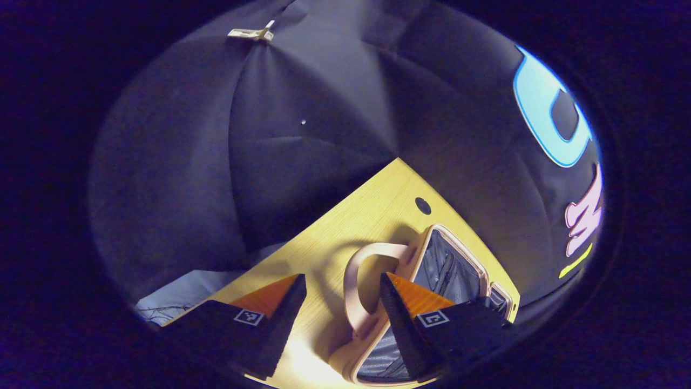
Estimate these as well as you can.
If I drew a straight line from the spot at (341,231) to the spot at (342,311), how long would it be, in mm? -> Roughly 135 mm
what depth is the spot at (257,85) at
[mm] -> Roughly 234 mm
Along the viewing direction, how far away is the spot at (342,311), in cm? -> Roughly 17.5 cm
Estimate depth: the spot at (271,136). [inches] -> Roughly 14.1 in
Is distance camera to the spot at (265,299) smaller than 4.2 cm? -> No
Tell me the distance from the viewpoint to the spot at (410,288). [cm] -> Roughly 10.6 cm
